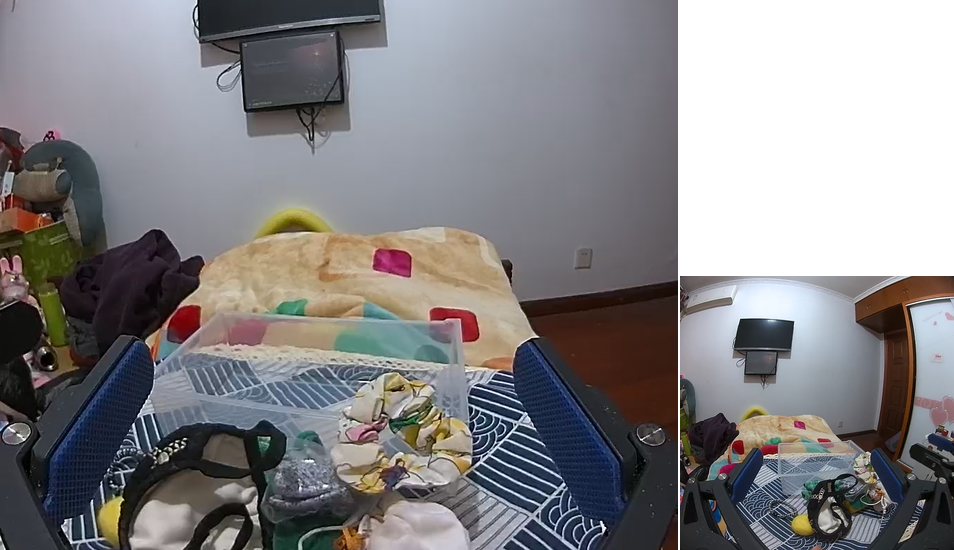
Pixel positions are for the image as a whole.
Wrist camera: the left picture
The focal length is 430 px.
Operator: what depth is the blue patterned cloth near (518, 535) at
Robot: 23.3 cm.
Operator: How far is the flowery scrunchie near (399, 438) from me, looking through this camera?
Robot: 25.7 cm.
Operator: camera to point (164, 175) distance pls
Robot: 169.4 cm.
